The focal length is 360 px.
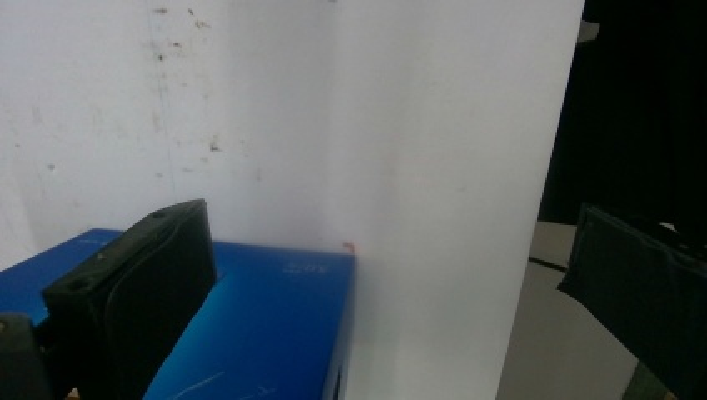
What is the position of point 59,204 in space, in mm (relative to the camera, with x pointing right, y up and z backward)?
(-268, -3, -326)

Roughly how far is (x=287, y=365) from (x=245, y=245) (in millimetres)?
144

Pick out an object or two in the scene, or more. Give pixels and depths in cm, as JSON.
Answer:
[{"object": "blue box", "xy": [267, 317], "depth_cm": 23.0}]

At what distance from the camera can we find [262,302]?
24.4cm

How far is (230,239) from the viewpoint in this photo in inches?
12.50

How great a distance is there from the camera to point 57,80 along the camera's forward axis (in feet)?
0.938

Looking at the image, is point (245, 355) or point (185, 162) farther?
point (185, 162)

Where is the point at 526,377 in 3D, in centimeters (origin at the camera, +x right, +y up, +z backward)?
(57.5, -59.2, -120.0)

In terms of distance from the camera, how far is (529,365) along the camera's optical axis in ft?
3.881

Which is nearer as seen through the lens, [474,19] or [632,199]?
[474,19]

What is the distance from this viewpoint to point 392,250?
303mm

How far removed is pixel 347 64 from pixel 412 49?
0.152 feet

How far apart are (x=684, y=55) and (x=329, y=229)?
328mm

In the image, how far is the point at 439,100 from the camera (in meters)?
0.259

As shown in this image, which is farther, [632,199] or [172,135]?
[632,199]

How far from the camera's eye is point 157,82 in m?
0.278

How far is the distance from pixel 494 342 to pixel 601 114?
24.5cm

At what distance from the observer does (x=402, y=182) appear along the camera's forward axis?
0.926 ft
